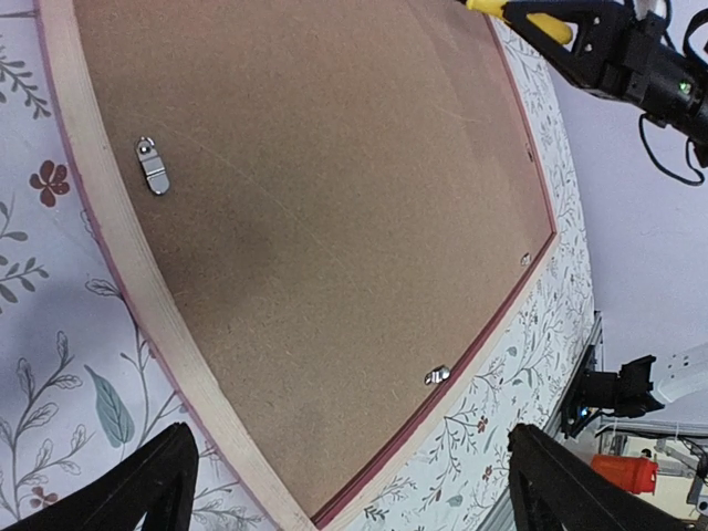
I need to know which is nearer the camera, pixel x=584, y=135 or pixel x=658, y=382. Return JSON.
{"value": "pixel x=658, y=382"}

So how far is pixel x=393, y=17 from pixel x=330, y=336 (centimeters)? Return JSON.
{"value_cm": 22.4}

Give the depth of pixel x=330, y=336 relative to the camera. I need it in centimeters. Return JSON.
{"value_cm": 18.0}

Report the point-to-point distance between pixel x=555, y=436 and pixel x=584, y=135. I need it in centimeters. Return JSON.
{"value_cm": 51.3}

how much deeper in the frame is pixel x=555, y=436 than pixel x=209, y=208
I need it in centimeters. Return JSON.
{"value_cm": 31.5}

How far from pixel x=658, y=382 is pixel x=209, y=208 (centimeters)? Return JSON.
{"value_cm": 61.0}

Would pixel x=160, y=289 be more than 7 centimetres from the camera in this shot? Return JSON.
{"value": true}

